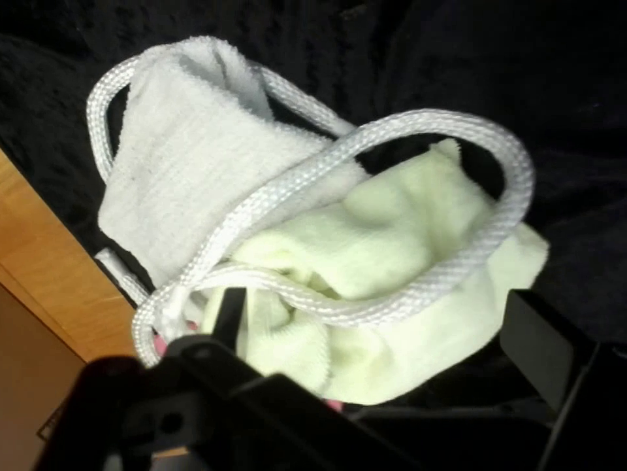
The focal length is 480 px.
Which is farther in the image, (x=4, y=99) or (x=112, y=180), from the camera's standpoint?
(x=4, y=99)

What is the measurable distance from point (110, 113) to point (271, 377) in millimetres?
292

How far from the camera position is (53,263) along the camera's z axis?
1.443 ft

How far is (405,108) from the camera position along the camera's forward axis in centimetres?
27.8

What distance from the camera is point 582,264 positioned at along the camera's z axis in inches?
11.85

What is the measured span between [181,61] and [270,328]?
0.15 meters

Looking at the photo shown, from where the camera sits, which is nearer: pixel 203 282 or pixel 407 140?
pixel 203 282

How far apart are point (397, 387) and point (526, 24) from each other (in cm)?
19.9

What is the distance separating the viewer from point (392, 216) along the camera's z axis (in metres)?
0.25

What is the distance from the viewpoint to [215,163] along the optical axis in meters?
0.26

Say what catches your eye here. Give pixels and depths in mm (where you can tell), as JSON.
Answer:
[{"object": "white cloth", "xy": [186, 157], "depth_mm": 263}, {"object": "greenish-white cloth", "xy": [390, 236], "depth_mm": 244}, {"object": "white rope", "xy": [429, 122]}]

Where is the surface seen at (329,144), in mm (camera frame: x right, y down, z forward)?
(9, -50, 263)

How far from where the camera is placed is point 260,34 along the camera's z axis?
0.911ft

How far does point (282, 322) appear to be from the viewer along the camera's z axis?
0.25 meters

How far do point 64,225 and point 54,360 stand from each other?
175 mm

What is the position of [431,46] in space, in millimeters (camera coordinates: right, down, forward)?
(62, -100, 258)

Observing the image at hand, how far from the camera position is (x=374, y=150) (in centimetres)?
29.3

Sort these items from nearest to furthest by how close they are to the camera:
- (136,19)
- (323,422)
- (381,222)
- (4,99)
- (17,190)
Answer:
(323,422) → (381,222) → (136,19) → (4,99) → (17,190)
